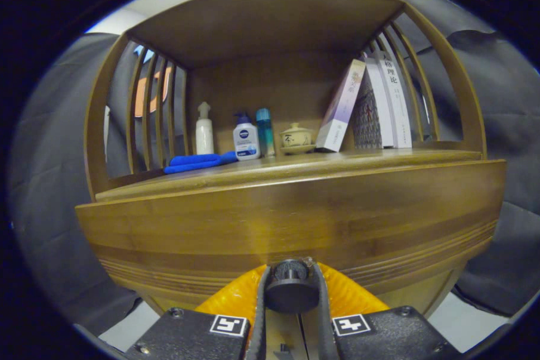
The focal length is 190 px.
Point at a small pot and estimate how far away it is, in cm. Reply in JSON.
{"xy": [296, 137], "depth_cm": 40.4}
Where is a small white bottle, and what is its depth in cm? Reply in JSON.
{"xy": [206, 147], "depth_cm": 42.4}
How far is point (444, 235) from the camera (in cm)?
15.7
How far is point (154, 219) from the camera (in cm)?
14.2
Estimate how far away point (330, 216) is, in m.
0.146
